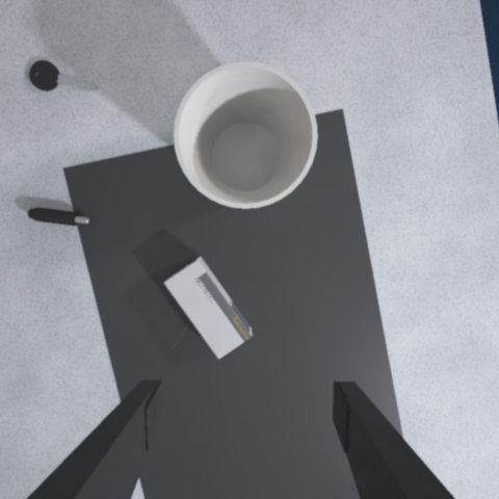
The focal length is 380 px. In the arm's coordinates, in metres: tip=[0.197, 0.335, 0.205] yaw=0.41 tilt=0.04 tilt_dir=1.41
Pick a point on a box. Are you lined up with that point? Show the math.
Box: at (209, 308)
Spot straight below the gripper: (247, 308)
Error right in the picture ≈ -0.030 m
Error up in the picture ≈ 0.006 m
Picture right, in the arm's axes = (cos(yaw), sin(yaw)) = (cos(0.41), sin(0.41)) = (0.917, 0.399)
Picture up, in the arm's axes = (-sin(yaw), cos(yaw)) = (-0.399, 0.917)
Move = error right * picture right + error up * picture up = -0.030 * (0.917, 0.399) + 0.006 * (-0.399, 0.917) = (-0.030, -0.006) m
Goal = tip + move = (0.197, 0.335) + (-0.030, -0.006) = (0.167, 0.329) m
Length of the move = sqrt((-0.030)^2 + (-0.006)^2) = 0.031 m
Lined up (within 0.02 m)? 0.031 >= 0.02, so no
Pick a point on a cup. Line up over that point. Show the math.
Cup: at (245, 134)
Spot straight below the gripper: (247, 308)
Error right in the picture ≈ -0.002 m
Error up in the picture ≈ 0.147 m
Picture right, in the arm's axes = (cos(yaw), sin(yaw)) = (cos(0.41), sin(0.41)) = (0.917, 0.399)
Picture up, in the arm's axes = (-sin(yaw), cos(yaw)) = (-0.399, 0.917)
Move = error right * picture right + error up * picture up = -0.002 * (0.917, 0.399) + 0.147 * (-0.399, 0.917) = (-0.060, 0.134) m
Goal = tip + move = (0.197, 0.335) + (-0.060, 0.134) = (0.137, 0.469) m
Length of the move = sqrt((-0.060)^2 + 0.134^2) = 0.147 m
Already lined up (within 0.02 m)? 0.147 >= 0.02, so no
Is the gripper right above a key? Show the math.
Key: at (53, 77)
Spot straight below the gripper: (247, 308)
Error right in the picture ≈ -0.159 m
Error up in the picture ≈ 0.193 m
Picture right, in the arm's axes = (cos(yaw), sin(yaw)) = (cos(0.41), sin(0.41)) = (0.917, 0.399)
Picture up, in the arm's axes = (-sin(yaw), cos(yaw)) = (-0.399, 0.917)
Move = error right * picture right + error up * picture up = -0.159 * (0.917, 0.399) + 0.193 * (-0.399, 0.917) = (-0.223, 0.114) m
Goal = tip + move = (0.197, 0.335) + (-0.223, 0.114) = (-0.026, 0.449) m
Length of the move = sqrt((-0.223)^2 + 0.114^2) = 0.250 m
Lined up (within 0.02 m)? 0.250 >= 0.02, so no
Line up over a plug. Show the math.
Plug: at (56, 216)
Spot straight below the gripper: (247, 308)
Error right in the picture ≈ -0.157 m
Error up in the picture ≈ 0.079 m
Picture right, in the arm's axes = (cos(yaw), sin(yaw)) = (cos(0.41), sin(0.41)) = (0.917, 0.399)
Picture up, in the arm's axes = (-sin(yaw), cos(yaw)) = (-0.399, 0.917)
Move = error right * picture right + error up * picture up = -0.157 * (0.917, 0.399) + 0.079 * (-0.399, 0.917) = (-0.175, 0.010) m
Goal = tip + move = (0.197, 0.335) + (-0.175, 0.010) = (0.022, 0.345) m
Length of the move = sqrt((-0.175)^2 + 0.010^2) = 0.175 m
Already lined up (within 0.02 m)? 0.175 >= 0.02, so no
